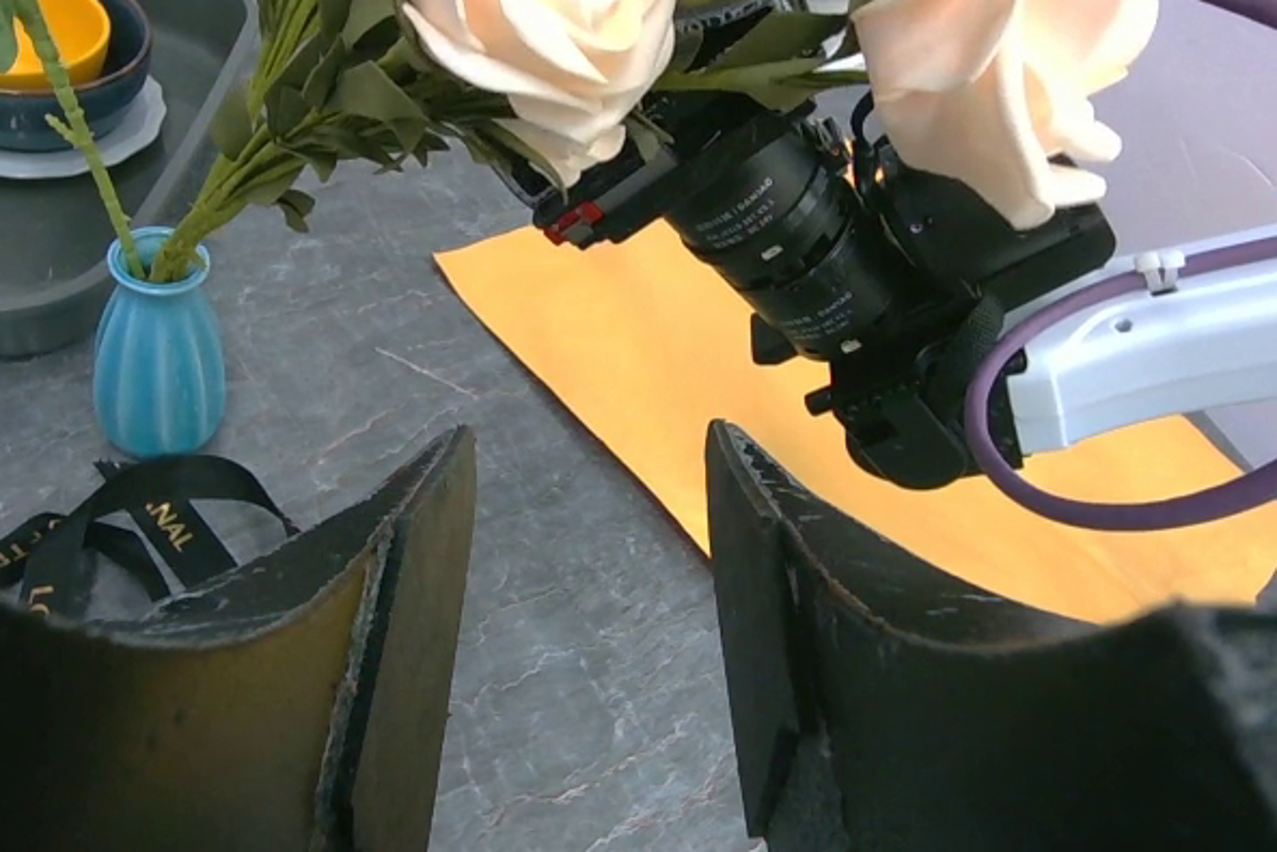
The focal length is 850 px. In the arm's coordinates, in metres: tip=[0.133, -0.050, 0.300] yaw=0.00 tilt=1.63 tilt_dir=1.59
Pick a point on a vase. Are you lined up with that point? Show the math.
Vase: at (158, 350)
Spot straight below the gripper: (365, 836)
Gap right in the picture ≈ -0.130 m
Gap up in the picture ≈ 0.159 m
Picture right, in the arm's axes = (cos(yaw), sin(yaw)) = (cos(0.00), sin(0.00)) = (1.000, 0.000)
Picture up, in the arm's axes = (-sin(yaw), cos(yaw)) = (0.000, 1.000)
Move = gap right × picture right + gap up × picture up = -0.130 × (1.000, 0.000) + 0.159 × (0.000, 1.000) = (-0.130, 0.159) m
Goal = tip + move = (0.133, -0.050) + (-0.130, 0.159) = (0.003, 0.109) m
Length of the move = √((-0.130)² + 0.159²) = 0.205 m
Lined up (within 0.02 m)? 0.205 ≥ 0.02, so no
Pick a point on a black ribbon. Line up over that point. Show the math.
Black ribbon: at (37, 555)
Spot straight below the gripper: (365, 836)
Gap right in the picture ≈ -0.160 m
Gap up in the picture ≈ 0.093 m
Picture right, in the arm's axes = (cos(yaw), sin(yaw)) = (cos(0.00), sin(0.00)) = (1.000, 0.000)
Picture up, in the arm's axes = (-sin(yaw), cos(yaw)) = (0.000, 1.000)
Move = gap right × picture right + gap up × picture up = -0.160 × (1.000, 0.000) + 0.093 × (0.000, 1.000) = (-0.160, 0.093) m
Goal = tip + move = (0.133, -0.050) + (-0.160, 0.093) = (-0.027, 0.043) m
Length of the move = √((-0.160)² + 0.093²) = 0.185 m
Lined up before the move (within 0.02 m)? 0.185 ≥ 0.02, so no
